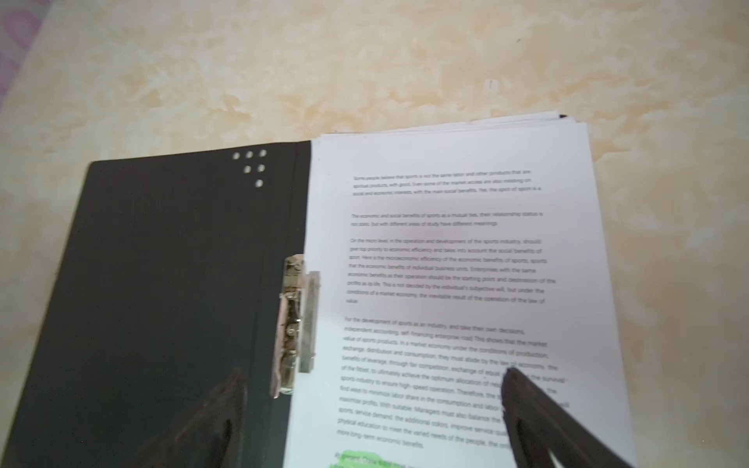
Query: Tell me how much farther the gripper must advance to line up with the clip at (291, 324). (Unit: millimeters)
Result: 93 mm
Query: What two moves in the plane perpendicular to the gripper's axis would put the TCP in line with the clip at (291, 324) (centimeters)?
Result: left by 6.1 cm, down by 6.4 cm
